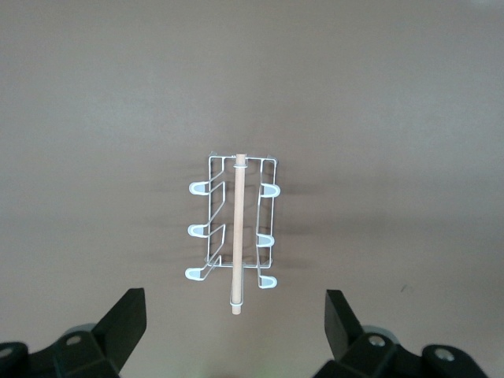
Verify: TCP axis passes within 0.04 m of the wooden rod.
No
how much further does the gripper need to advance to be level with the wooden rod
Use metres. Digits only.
0.286
